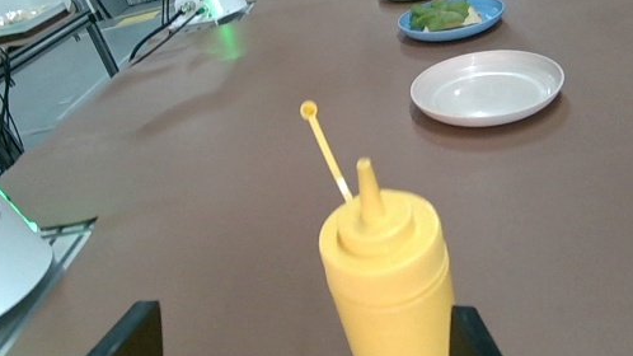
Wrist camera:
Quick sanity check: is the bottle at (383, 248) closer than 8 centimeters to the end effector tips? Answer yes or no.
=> Yes.
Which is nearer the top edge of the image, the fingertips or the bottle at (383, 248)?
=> The bottle at (383, 248).
